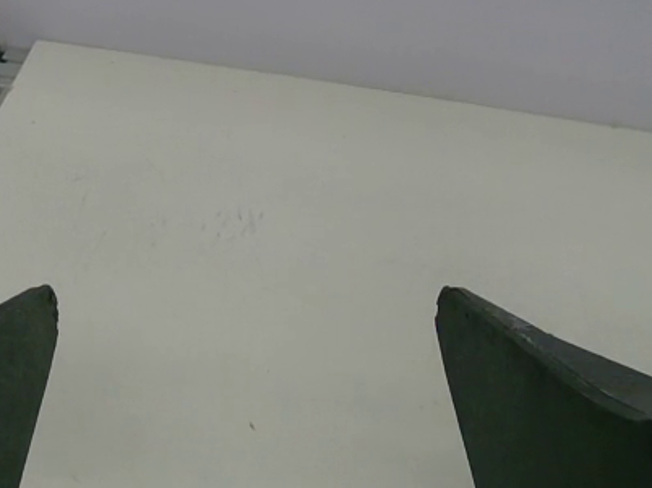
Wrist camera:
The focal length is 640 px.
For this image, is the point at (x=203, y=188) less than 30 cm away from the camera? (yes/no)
No

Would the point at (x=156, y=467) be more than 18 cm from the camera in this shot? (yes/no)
Yes

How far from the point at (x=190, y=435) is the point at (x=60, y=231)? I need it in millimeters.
~219 mm

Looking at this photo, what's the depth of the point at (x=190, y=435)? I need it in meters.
Close to 0.453 m.

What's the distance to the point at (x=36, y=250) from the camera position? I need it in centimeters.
Roughly 52.0 cm from the viewpoint.

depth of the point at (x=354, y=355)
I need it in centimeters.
I'd estimate 52.1 cm.

